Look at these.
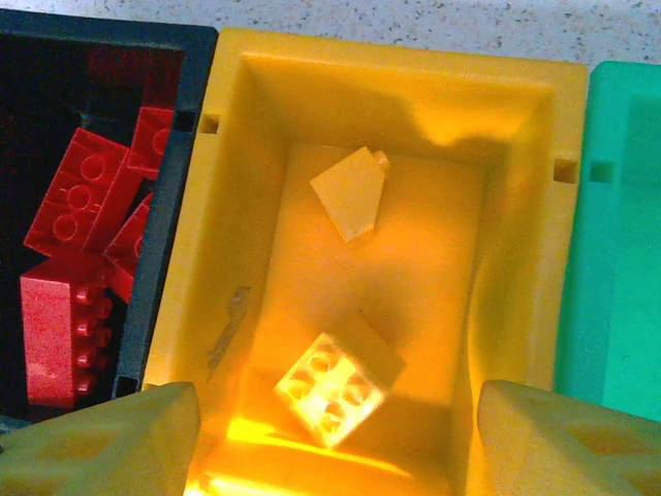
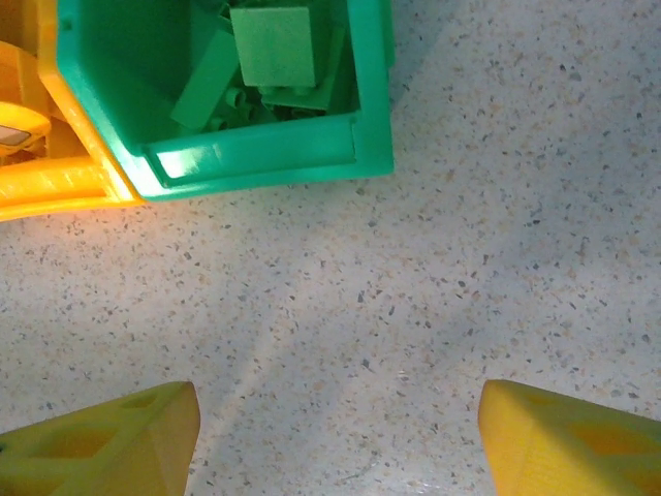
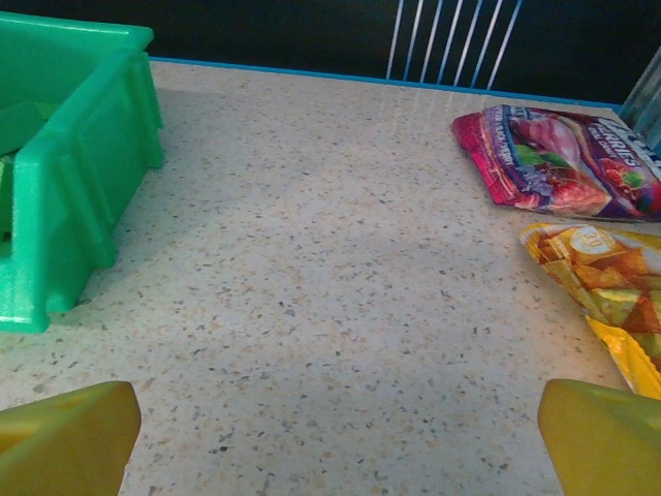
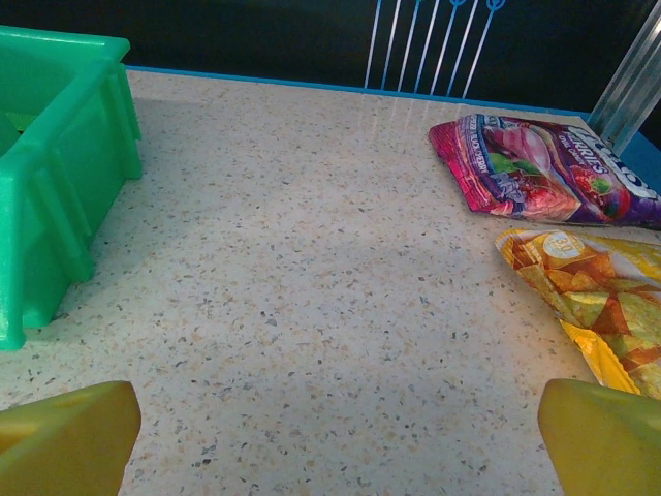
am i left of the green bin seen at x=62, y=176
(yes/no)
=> no
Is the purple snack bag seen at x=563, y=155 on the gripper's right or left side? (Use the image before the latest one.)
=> Relative to the gripper, the purple snack bag seen at x=563, y=155 is on the right.
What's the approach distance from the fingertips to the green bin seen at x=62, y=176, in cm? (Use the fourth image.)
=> Ignoring sideways offset, the green bin seen at x=62, y=176 is ahead of the fingertips along the approach axis by 10.0cm.
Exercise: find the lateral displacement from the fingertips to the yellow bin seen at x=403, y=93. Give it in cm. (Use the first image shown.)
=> For the fingers to line up with the yellow bin seen at x=403, y=93, the hand should shift 2.3cm right.
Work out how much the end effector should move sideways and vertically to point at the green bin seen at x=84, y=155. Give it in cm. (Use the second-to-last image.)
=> Before approaching the green bin seen at x=84, y=155, the arm must first move 10.7cm left and 3.4cm up.
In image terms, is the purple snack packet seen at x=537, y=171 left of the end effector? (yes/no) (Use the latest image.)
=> no
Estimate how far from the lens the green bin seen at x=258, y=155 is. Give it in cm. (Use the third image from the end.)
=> From the lens, the green bin seen at x=258, y=155 is about 17.3cm away.
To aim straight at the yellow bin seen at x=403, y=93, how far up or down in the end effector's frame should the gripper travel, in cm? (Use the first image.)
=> In the gripper's frame, the yellow bin seen at x=403, y=93 sits relative to its pointing line, up or down, at 5.9cm up.
